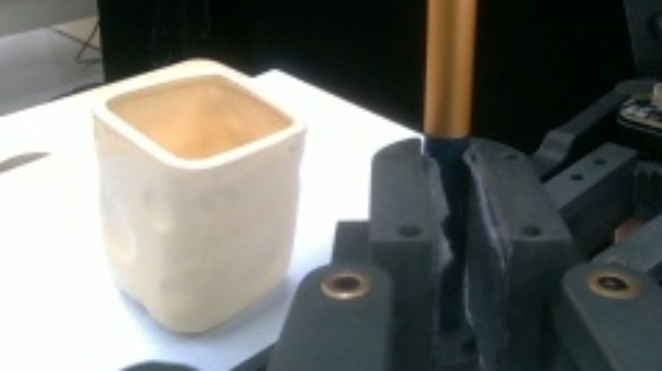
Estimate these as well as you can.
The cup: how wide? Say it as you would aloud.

four inches

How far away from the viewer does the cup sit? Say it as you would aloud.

eleven inches

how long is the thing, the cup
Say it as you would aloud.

six inches

